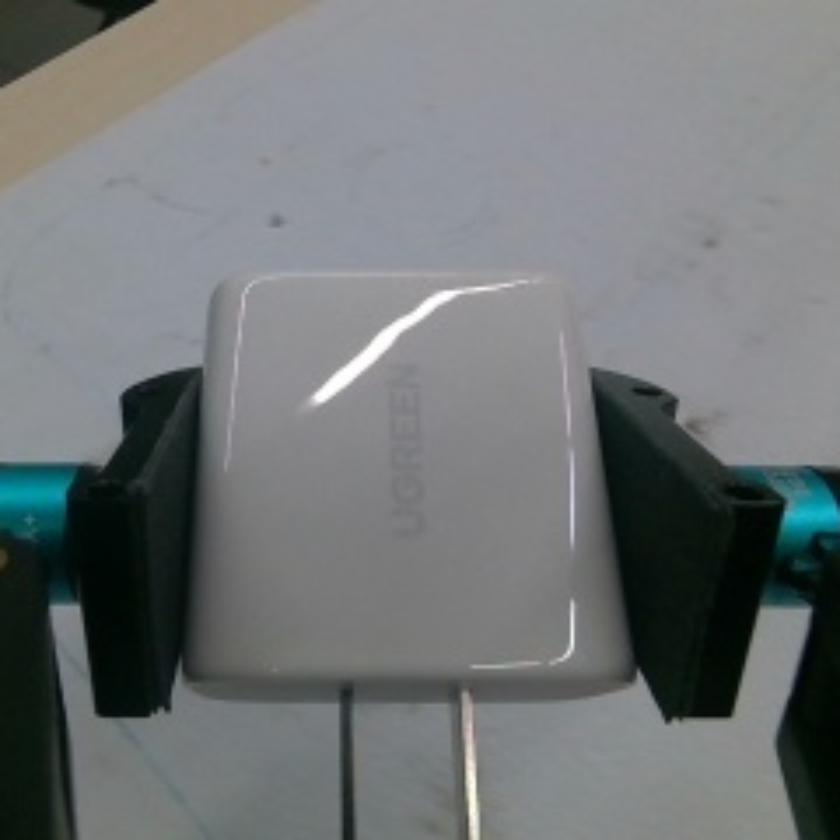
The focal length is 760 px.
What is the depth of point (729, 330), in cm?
23.8
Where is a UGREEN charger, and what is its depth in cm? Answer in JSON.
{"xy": [407, 575], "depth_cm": 8.7}
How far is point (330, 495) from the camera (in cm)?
9.1
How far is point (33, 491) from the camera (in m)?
0.08
